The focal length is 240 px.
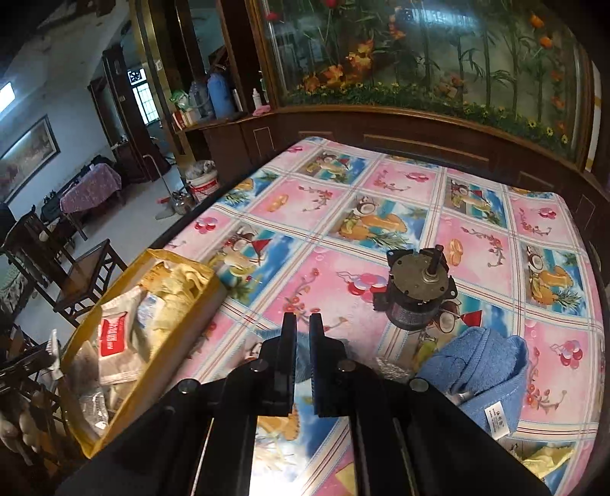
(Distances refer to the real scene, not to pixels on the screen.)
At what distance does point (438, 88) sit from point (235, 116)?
1.227 m

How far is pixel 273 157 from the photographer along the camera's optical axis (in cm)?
54.7

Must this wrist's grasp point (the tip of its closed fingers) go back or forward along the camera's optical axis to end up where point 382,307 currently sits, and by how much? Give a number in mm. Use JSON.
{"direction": "forward", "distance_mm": 93}

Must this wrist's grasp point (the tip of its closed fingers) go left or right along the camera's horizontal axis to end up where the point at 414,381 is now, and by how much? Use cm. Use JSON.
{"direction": "right", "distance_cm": 3.8}

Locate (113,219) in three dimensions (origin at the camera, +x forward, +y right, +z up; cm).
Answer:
(246.2, -261.5, 54.2)

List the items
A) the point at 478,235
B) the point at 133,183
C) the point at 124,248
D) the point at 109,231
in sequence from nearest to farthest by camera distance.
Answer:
the point at 478,235
the point at 124,248
the point at 109,231
the point at 133,183

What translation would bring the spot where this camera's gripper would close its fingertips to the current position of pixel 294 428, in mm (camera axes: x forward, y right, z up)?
(42, -8, -116)

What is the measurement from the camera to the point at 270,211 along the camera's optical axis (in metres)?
0.402

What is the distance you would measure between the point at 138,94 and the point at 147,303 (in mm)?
5627

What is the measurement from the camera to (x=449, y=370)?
5.98 inches

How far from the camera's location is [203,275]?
0.282 m

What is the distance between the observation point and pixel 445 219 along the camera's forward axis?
1.044 feet

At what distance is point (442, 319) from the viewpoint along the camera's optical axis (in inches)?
8.52

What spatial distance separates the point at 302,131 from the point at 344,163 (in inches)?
38.45

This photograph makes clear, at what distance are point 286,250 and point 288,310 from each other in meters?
0.099

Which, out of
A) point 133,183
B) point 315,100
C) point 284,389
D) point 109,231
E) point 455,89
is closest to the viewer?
point 284,389

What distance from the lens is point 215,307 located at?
0.271 m

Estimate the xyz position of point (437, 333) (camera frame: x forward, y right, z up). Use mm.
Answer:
(207, 140, -78)

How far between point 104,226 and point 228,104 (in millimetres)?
2558

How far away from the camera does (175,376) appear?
21.8cm

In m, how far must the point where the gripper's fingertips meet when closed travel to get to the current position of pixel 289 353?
0.039

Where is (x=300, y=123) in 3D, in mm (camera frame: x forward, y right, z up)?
(1251, -12, 809)

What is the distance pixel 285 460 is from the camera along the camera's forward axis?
149 mm

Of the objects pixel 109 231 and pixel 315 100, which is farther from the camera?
pixel 109 231

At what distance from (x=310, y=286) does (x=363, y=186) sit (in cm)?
24.2

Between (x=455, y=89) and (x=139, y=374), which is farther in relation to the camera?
(x=455, y=89)

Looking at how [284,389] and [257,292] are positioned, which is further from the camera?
[257,292]
